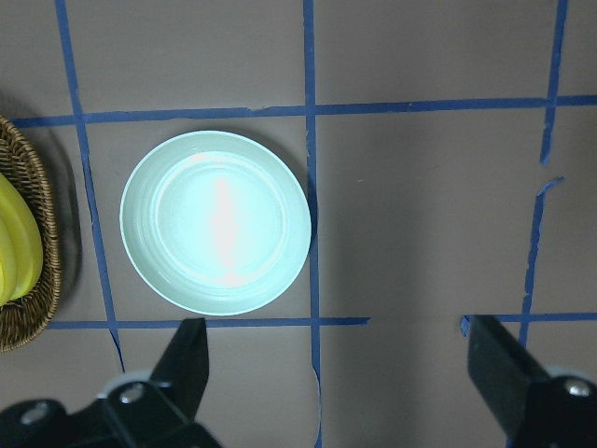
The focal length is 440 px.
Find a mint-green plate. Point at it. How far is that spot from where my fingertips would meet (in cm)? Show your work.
Where the fingertips would meet: at (337, 328), depth ≈ 15.9 cm
Mint-green plate: at (216, 221), depth ≈ 47.0 cm
Ahead = object depth − fingertip depth = 47.0 − 15.9 = 31.1 cm
Right of the fingertips ≈ -10.8 cm
Down from the fingertips ≈ -3.9 cm
Total distance = √(ahead² + right² + down²) = √(31.1² + (-10.8)² + (-3.9)²) = 33.2 cm
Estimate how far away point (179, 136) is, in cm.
43.1
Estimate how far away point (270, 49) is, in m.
0.43
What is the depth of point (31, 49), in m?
0.43
